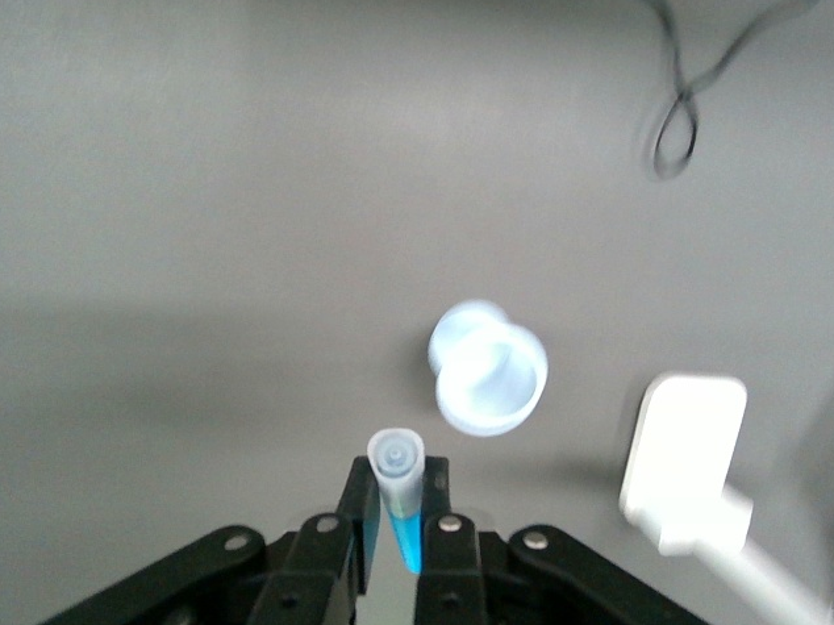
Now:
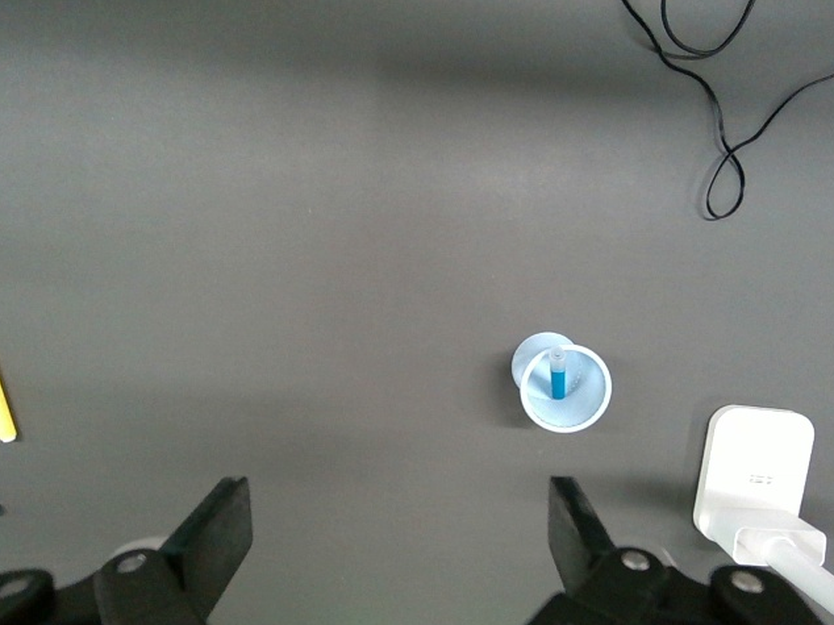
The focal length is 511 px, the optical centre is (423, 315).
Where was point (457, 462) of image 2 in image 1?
[368, 453]
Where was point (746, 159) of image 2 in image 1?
[699, 102]
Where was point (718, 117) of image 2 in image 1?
[672, 48]
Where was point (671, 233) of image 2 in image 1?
[613, 188]
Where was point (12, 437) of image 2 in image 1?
out of view
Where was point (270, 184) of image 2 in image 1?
[108, 116]
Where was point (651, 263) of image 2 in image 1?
[590, 223]
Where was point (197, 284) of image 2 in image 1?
[17, 251]
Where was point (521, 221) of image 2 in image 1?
[441, 171]
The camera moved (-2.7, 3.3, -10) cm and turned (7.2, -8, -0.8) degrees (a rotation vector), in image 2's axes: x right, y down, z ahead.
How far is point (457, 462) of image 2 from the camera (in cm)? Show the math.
In image 1: (368, 453)
Lens distortion: small
Without the rotation = (368, 453) rotated by (-7.2, 8, 0.8) degrees = (436, 523)
Disparity in y = 523 - 462 = 61 px
Pixels from centre = 523 - 315 = 208 px
Depth = (focal length · move down - pixels from centre · move ahead) / disparity = (511 · 3.3 - 208 · (-10)) / 61 = (1686.3 - (-2080)) / 61 = 3766.3 / 61 = 61.7 cm
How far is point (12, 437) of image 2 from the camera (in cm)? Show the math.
In image 1: out of view, so can't triangulate
Depth ≈ 60.8 cm
